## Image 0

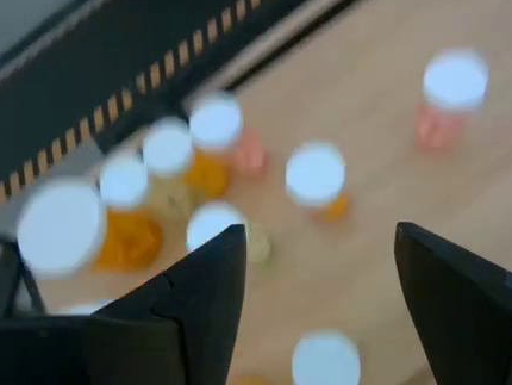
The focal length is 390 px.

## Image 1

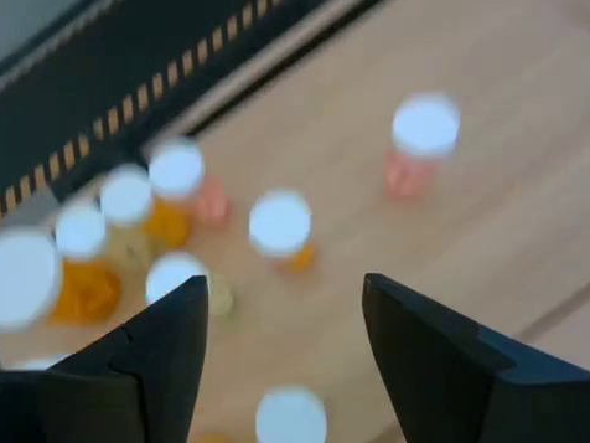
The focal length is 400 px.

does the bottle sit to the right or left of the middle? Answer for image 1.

right

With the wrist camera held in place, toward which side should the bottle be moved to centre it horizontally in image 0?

left

